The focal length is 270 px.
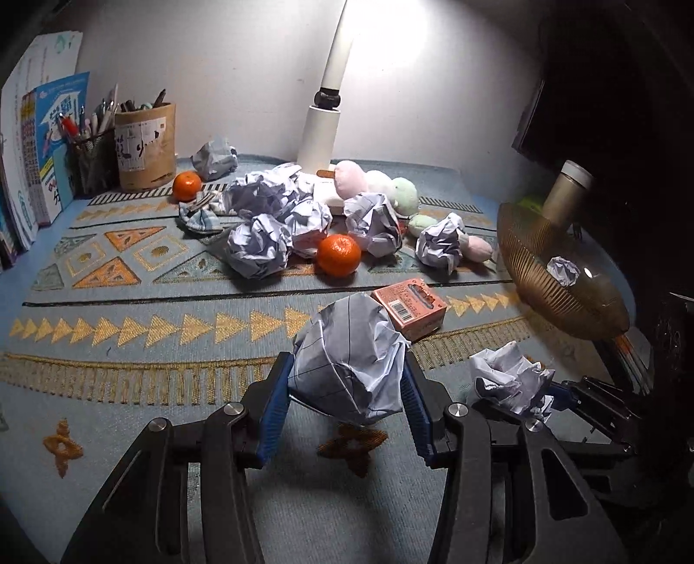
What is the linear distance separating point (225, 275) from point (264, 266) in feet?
0.13

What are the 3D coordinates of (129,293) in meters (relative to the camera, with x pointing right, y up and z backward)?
(-0.181, -0.003, -0.172)

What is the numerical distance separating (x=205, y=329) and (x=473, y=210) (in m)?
0.50

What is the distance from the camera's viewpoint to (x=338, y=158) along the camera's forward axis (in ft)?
1.42

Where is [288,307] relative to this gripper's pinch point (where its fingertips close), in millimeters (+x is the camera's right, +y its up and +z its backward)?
(-43, 21, -74)

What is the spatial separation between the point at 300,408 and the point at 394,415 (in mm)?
61

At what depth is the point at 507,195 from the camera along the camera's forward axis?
59.0cm

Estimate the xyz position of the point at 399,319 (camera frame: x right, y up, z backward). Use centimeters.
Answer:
(4.1, -2.2, -19.5)

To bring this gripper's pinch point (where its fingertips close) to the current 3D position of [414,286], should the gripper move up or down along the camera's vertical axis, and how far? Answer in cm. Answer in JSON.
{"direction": "up", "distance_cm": 3.7}

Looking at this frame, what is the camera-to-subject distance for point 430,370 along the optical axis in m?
0.19

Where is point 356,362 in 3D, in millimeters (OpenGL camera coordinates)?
(5, -28, -100)

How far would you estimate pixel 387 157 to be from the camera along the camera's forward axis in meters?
0.46

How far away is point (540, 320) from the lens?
10.70 inches

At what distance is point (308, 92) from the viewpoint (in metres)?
0.34

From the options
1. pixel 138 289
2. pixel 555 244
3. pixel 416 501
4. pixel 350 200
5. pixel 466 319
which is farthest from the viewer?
pixel 555 244

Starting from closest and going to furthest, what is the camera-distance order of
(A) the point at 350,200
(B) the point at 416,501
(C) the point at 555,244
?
(B) the point at 416,501
(A) the point at 350,200
(C) the point at 555,244

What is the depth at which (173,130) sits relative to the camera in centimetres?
27.0

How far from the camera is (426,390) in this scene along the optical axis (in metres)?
0.09

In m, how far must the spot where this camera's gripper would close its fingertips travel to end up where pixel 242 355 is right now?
0.08

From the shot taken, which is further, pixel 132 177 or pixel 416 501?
pixel 132 177

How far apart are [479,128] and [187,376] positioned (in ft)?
2.07

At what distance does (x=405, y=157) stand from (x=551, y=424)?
0.49m

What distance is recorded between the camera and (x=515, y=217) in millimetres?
361

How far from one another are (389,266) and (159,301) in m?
0.22

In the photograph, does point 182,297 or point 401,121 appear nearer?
point 182,297

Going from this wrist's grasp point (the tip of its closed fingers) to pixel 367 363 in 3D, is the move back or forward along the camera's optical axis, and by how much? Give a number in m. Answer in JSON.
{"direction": "back", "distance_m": 0.029}

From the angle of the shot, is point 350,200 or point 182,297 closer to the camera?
point 182,297
